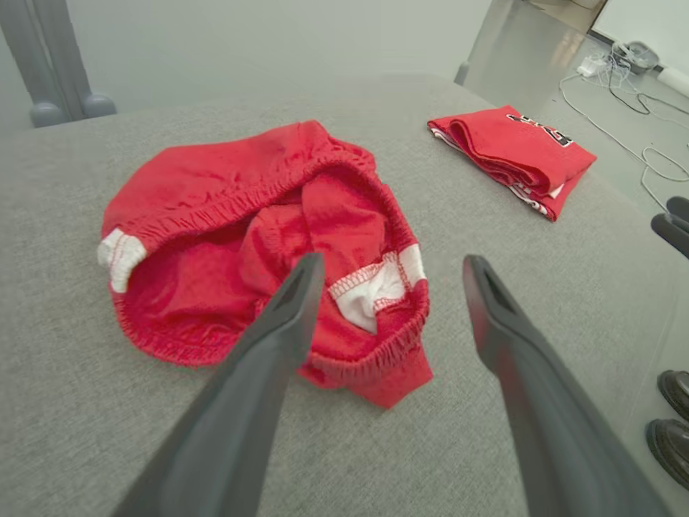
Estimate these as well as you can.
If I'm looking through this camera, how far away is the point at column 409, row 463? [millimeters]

185

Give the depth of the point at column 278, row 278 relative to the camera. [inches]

7.1

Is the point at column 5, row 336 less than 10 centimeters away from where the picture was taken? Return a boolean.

false

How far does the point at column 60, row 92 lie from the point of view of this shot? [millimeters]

520

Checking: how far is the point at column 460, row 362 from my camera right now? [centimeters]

22.5

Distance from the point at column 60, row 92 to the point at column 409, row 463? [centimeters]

65.6

